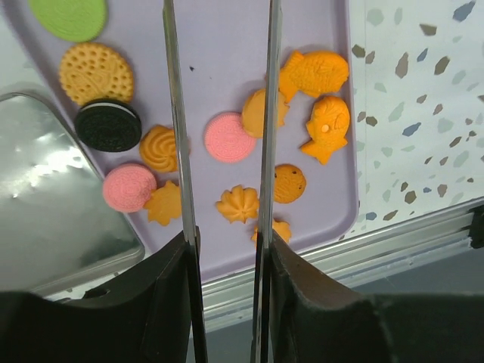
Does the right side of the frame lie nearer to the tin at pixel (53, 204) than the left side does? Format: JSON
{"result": "no"}
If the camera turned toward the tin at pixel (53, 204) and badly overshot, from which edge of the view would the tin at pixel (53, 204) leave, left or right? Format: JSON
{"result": "right"}
